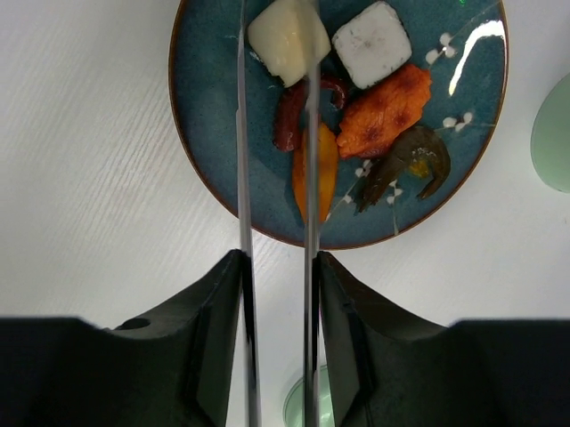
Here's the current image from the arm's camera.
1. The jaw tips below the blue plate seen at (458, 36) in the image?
Yes.
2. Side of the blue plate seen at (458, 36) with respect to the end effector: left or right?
The blue plate seen at (458, 36)? right.
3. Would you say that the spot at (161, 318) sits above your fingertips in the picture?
No.
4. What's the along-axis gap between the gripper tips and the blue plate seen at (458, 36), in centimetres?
Estimated 15.3 centimetres.
